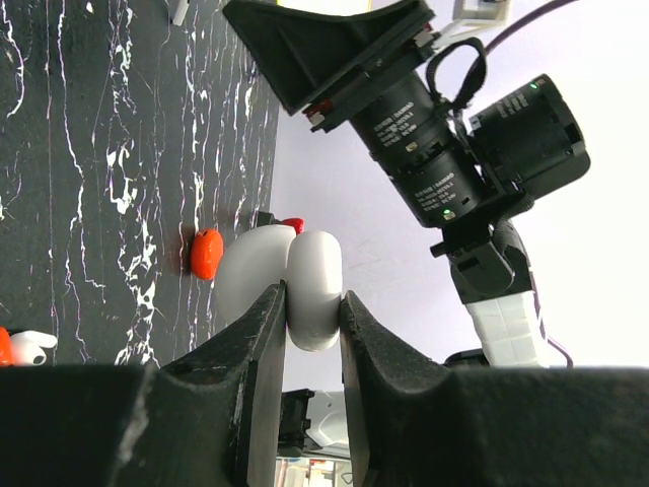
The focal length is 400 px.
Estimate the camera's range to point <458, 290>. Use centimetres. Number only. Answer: 33.4
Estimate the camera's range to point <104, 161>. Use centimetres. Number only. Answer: 21.7
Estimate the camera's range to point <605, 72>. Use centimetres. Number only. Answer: 71.0
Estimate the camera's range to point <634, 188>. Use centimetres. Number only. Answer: 74.1
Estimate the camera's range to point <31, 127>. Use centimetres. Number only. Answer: 16.3
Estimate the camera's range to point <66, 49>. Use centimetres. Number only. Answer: 17.7
